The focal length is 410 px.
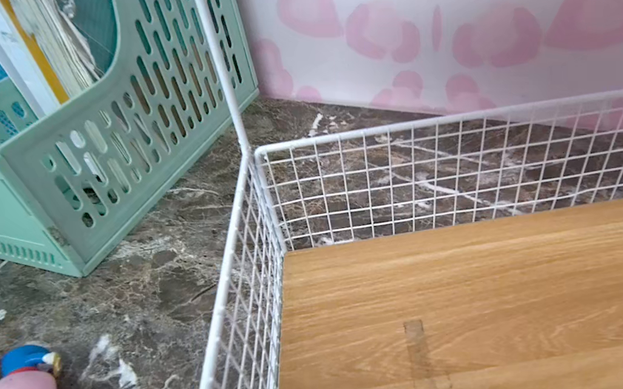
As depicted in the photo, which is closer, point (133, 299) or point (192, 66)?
point (133, 299)

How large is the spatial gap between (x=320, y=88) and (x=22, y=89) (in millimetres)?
258

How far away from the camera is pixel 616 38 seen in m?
0.317

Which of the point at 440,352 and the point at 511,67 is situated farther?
the point at 511,67

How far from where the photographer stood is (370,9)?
400mm

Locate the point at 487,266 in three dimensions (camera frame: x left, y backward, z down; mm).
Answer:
(-102, -221, 39)

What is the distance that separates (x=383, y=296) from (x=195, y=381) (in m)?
0.110

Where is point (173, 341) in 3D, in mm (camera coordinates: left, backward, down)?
(78, -242, 81)

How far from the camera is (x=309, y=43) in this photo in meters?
0.448

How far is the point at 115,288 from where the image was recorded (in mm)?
284

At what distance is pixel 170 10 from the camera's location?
353mm

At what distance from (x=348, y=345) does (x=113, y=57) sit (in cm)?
24.4

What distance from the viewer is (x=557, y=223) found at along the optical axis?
23.5 cm

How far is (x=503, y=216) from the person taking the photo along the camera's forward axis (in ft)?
0.813

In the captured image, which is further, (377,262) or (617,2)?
(617,2)

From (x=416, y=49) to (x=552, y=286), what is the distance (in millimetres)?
265

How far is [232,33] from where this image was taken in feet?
1.396
